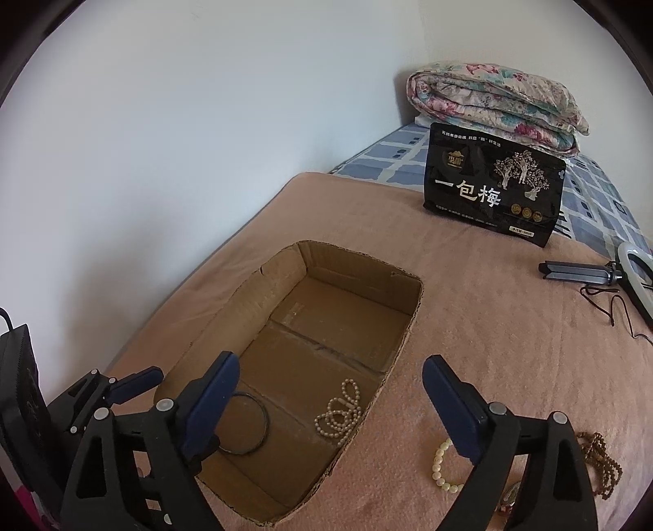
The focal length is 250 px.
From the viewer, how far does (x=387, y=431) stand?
0.646 feet

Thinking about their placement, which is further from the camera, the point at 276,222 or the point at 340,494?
the point at 276,222

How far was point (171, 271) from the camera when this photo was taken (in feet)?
1.23

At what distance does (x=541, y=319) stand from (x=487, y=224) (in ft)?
0.59

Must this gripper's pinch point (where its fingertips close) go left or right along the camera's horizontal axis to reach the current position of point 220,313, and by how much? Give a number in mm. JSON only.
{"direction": "left", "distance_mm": 115}

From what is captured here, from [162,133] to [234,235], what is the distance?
0.801 feet

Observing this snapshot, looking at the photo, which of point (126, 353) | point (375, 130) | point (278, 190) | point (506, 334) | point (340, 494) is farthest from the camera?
point (375, 130)

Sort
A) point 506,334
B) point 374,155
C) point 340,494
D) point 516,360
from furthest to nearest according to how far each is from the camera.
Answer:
point 374,155, point 506,334, point 516,360, point 340,494

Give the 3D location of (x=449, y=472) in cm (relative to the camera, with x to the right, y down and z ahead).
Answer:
(10.7, 16.6, 15.6)

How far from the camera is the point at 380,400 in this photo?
0.22 m

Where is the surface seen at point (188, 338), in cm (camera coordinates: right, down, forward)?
(-19.3, 7.6, 30.2)

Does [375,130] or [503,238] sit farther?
[375,130]

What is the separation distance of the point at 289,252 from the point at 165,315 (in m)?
0.23

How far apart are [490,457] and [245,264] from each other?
38.8 centimetres

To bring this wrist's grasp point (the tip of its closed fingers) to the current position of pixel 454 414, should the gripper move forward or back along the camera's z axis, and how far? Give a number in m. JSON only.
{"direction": "back", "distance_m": 0.053}

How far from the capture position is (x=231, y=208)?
17.27 inches

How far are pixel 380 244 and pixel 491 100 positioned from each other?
82.2 centimetres

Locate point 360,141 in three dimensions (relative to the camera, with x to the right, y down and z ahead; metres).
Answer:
(0.101, -0.445, 0.689)

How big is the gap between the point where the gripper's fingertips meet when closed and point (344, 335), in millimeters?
142

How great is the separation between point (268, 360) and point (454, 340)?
0.20m

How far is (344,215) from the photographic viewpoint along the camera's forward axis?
0.42 metres

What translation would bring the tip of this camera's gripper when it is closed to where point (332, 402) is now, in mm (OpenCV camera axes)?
(3, 76, 90)

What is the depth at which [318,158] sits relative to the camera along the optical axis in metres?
0.58

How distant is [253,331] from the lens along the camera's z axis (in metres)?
0.28

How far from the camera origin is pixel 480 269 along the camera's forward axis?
298 mm

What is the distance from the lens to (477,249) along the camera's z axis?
324 millimetres

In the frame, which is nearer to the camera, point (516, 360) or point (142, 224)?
point (516, 360)
